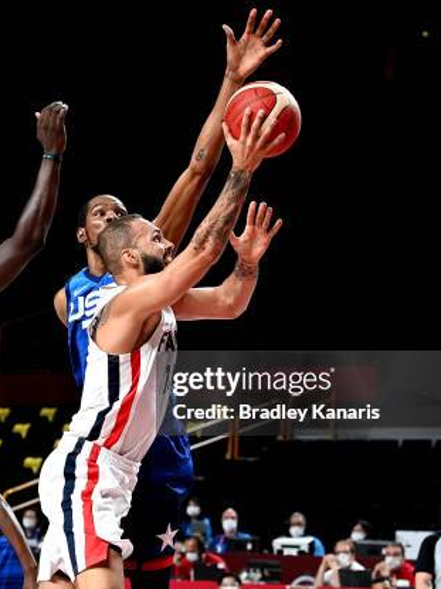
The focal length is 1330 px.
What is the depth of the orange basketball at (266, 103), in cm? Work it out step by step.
Edge pixels: (223, 120), (301, 119)
True size ~ 29.0 cm
Apparent size = sqrt((301 - 223)**2 + (120 - 119)**2) = 78 px
Distance = focal length * true size / apparent size = 1330 * 29.0 / 78 = 494.5 cm
